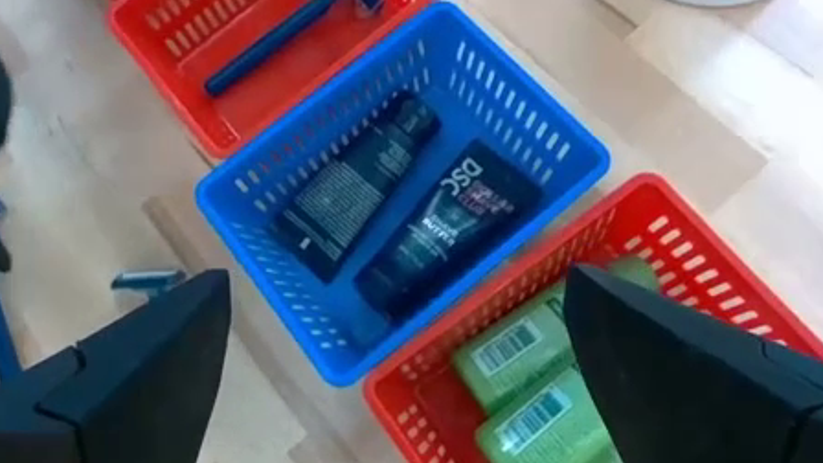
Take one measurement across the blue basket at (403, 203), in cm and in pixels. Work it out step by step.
Physical span ≈ 15.2 cm
Opposite edges: (260, 295), (534, 78)
Apparent span = √((534 - 260)² + (295 - 78)²) = 350 px
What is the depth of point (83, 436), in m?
0.059
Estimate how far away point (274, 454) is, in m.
0.285
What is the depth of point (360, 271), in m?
0.290
